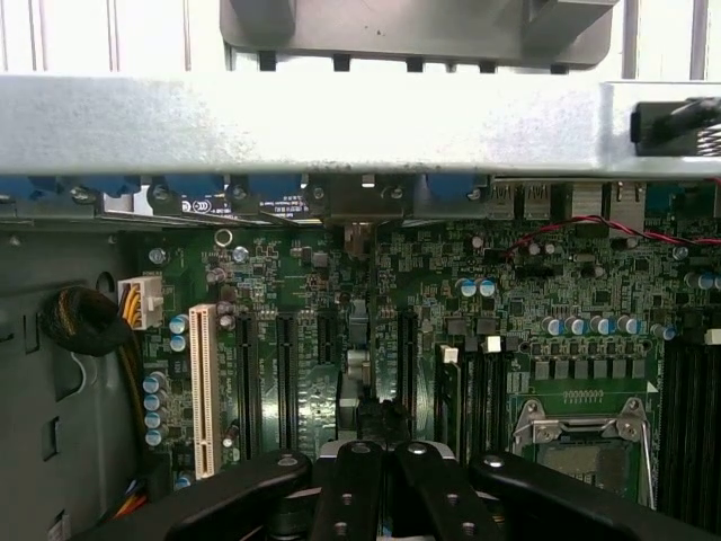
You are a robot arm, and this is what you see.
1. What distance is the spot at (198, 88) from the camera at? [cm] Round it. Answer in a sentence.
The spot at (198, 88) has a depth from the camera of 7 cm.
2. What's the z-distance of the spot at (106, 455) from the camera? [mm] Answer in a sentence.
In camera coordinates, the spot at (106, 455) has a depth of 204 mm.
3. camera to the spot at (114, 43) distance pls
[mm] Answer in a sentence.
In camera coordinates, the spot at (114, 43) has a depth of 236 mm.
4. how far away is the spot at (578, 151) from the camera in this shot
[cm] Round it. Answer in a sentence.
From where the picture was taken, the spot at (578, 151) is about 8 cm away.
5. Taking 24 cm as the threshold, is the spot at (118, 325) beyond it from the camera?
no
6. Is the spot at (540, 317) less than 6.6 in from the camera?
no
